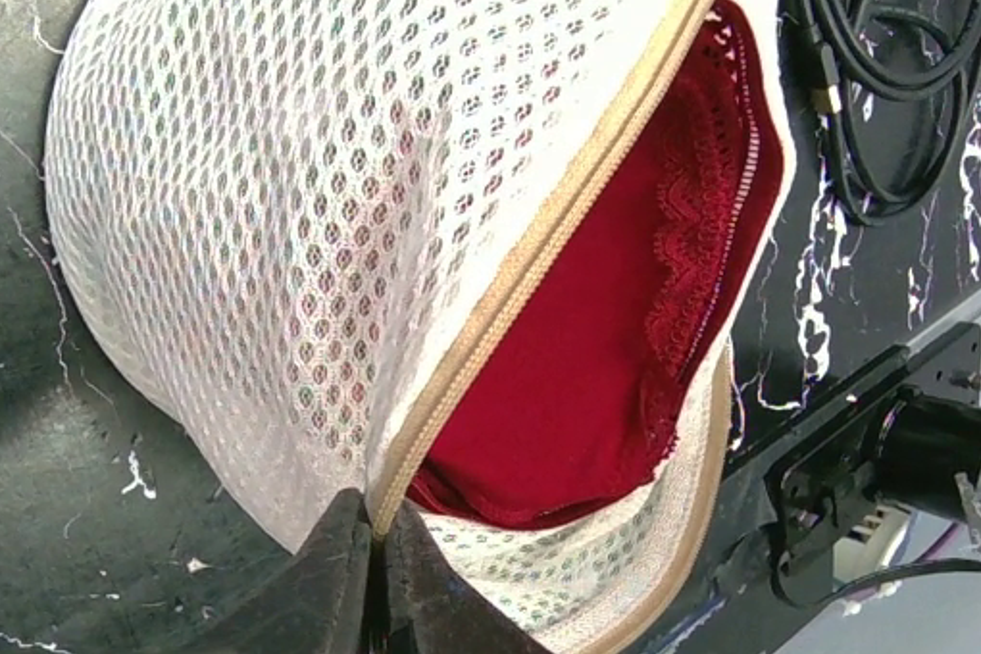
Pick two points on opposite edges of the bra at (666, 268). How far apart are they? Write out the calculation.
Actual size ~ 10.8 cm
Opposite edges: (499, 528), (767, 112)
Size in the image = sqrt((767 - 499)**2 + (528 - 112)**2) = 495 px
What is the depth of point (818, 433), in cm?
43.0
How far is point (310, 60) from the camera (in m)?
0.136
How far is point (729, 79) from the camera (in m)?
0.172
